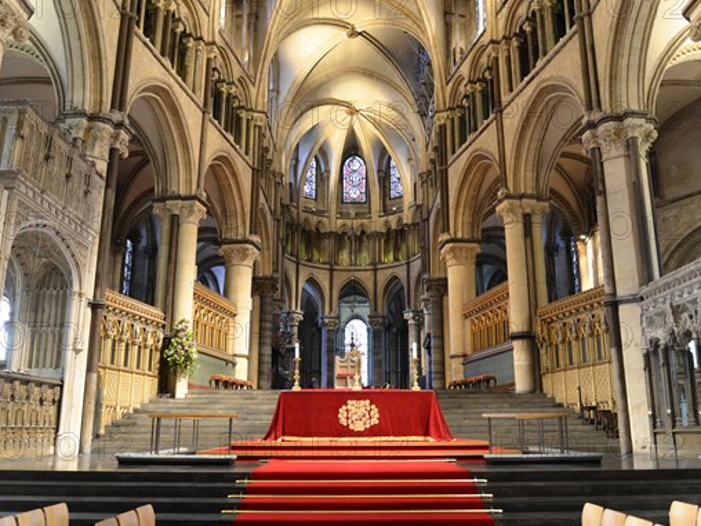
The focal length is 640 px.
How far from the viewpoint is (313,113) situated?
33.0 m

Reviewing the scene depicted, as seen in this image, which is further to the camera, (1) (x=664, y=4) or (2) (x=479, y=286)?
(2) (x=479, y=286)

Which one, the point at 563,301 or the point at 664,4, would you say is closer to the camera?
the point at 664,4

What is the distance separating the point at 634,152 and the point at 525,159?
17.6ft

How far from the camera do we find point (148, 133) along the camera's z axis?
55.3ft

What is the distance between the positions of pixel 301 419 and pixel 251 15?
59.3ft

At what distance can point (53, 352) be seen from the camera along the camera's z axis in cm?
1084

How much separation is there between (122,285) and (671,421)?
65.8ft

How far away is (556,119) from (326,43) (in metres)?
14.7

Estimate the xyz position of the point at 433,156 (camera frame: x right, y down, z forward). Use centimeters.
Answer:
(346, -440, 2640)

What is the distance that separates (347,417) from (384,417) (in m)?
0.59

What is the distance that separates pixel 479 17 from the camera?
2129 cm

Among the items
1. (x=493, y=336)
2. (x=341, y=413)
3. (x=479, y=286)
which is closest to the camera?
(x=341, y=413)

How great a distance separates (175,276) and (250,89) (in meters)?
9.22

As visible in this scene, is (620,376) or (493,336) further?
(493,336)

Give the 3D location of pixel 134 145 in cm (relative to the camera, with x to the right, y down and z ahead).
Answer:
(-672, -365, 1989)

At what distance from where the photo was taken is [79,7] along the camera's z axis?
1180cm

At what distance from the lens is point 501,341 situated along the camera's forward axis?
18672 mm

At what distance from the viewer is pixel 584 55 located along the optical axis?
13.1m

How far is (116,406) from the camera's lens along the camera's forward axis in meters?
13.1

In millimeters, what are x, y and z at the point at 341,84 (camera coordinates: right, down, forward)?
(-448, -8952, 32076)

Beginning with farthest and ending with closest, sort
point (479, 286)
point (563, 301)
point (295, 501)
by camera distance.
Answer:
1. point (479, 286)
2. point (563, 301)
3. point (295, 501)

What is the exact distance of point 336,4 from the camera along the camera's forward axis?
86.7ft
